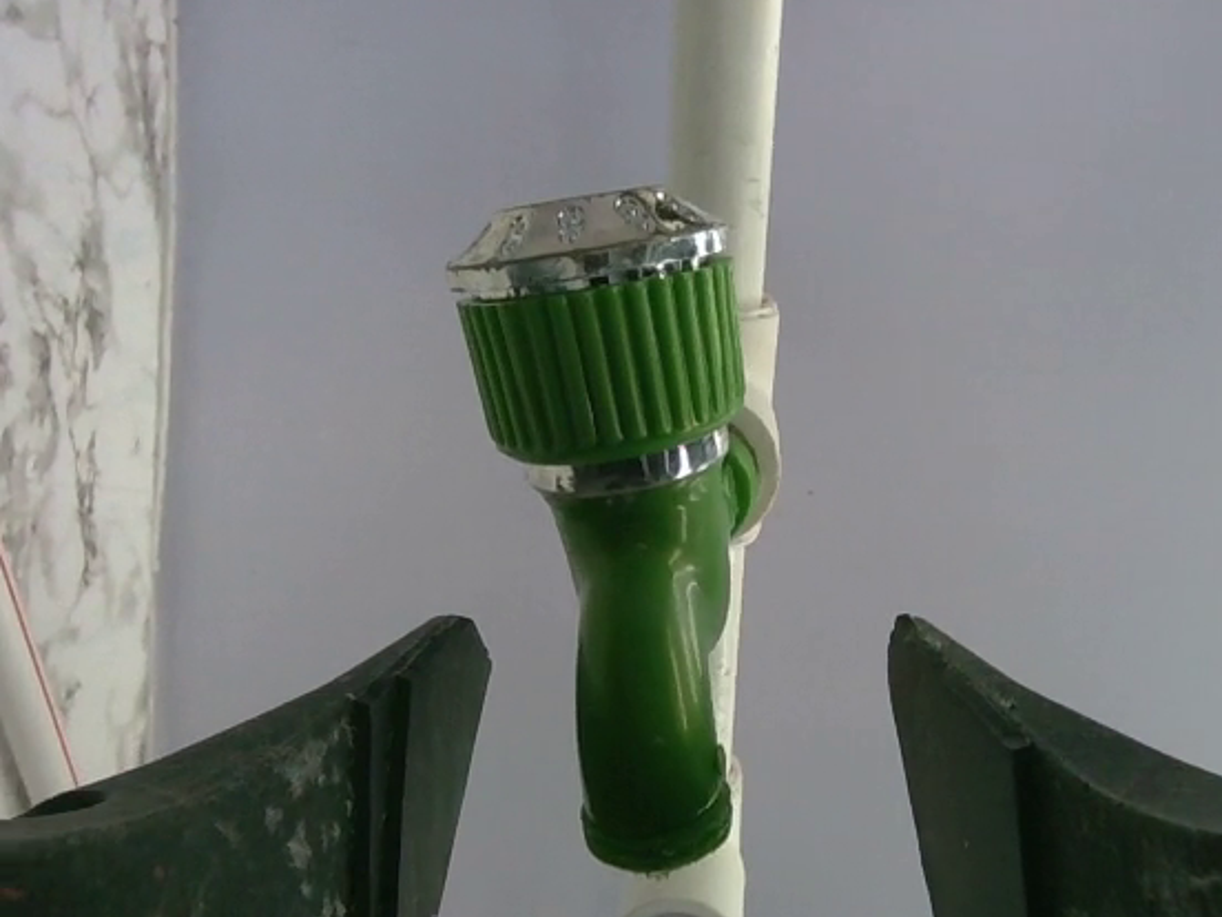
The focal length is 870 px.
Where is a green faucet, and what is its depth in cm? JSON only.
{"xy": [598, 306], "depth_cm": 10.3}
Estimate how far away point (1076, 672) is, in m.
0.69
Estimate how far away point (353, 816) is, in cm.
9.6
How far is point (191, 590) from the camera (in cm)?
65.5
